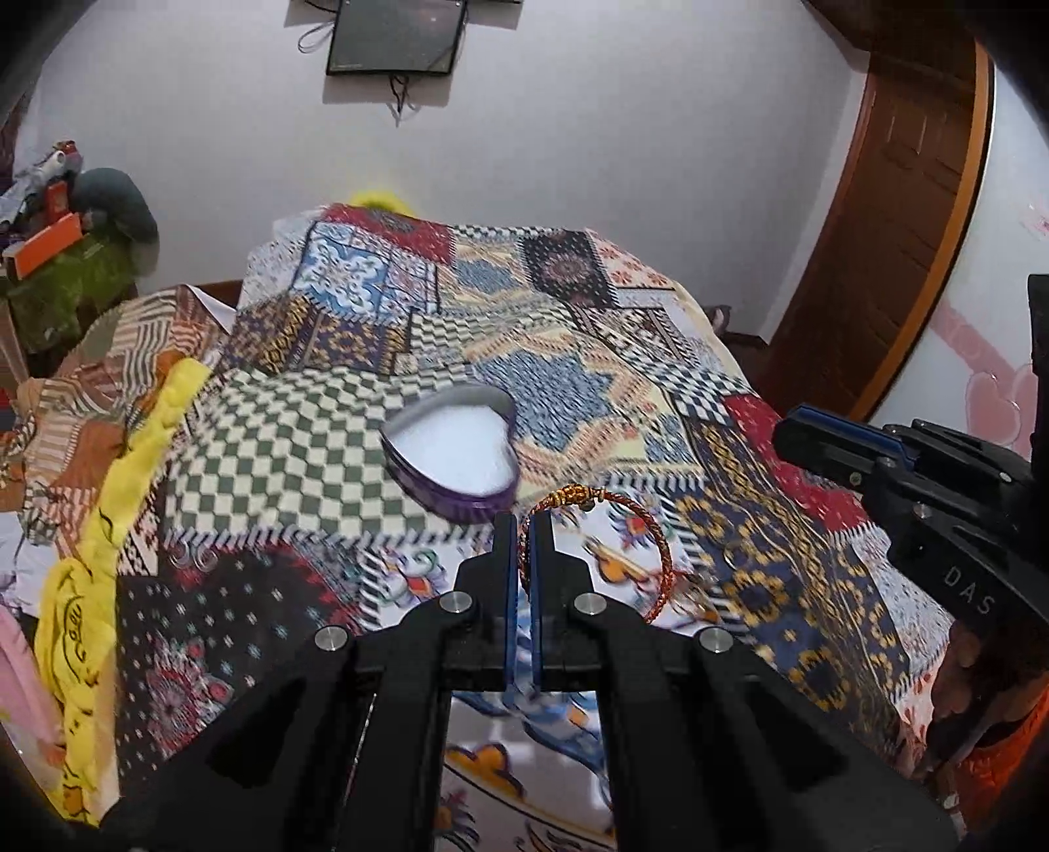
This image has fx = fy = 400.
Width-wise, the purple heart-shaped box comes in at 8.7 centimetres.
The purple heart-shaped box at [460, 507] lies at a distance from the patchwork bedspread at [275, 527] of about 12.7 centimetres.
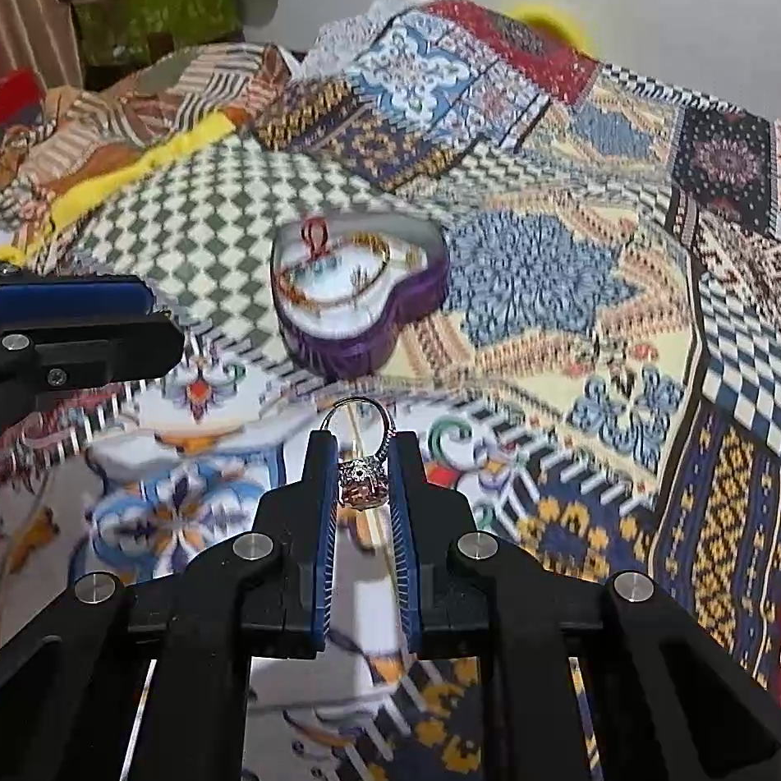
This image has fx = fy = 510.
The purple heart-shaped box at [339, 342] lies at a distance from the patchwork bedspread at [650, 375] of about 15.1 centimetres.
